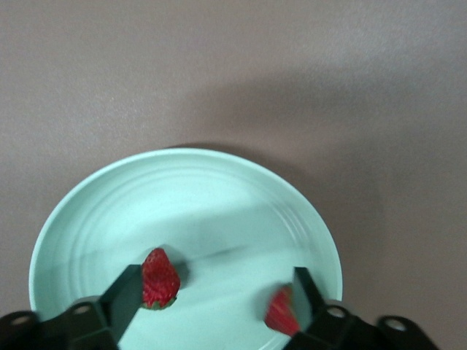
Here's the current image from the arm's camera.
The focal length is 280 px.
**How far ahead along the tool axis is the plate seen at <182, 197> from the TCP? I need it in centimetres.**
2.7 cm

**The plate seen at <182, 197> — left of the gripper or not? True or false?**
true

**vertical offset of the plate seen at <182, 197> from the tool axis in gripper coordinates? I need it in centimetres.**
up by 4.7 cm

